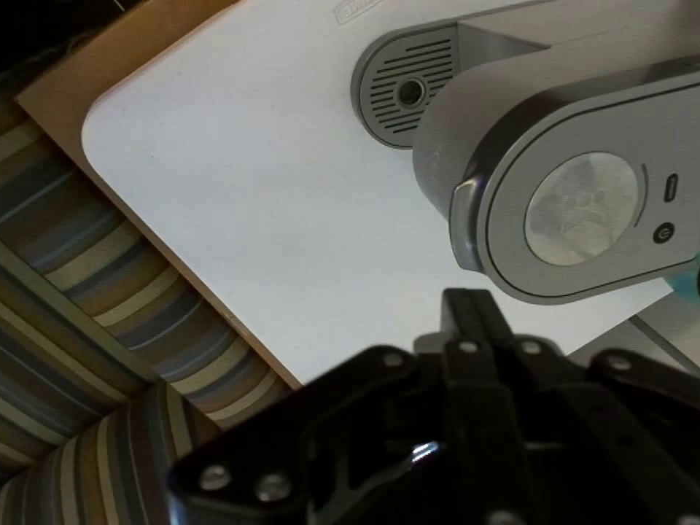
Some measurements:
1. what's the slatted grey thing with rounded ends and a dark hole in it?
it looks like the machine's drip tray.
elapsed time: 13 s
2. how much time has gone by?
13 seconds have gone by.
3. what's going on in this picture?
a black gripper is held over a white surface with a grey coffee machine on it, next to some striped fabric.
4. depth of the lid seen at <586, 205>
~26.0 cm
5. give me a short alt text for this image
gripper above a grey coffee machine
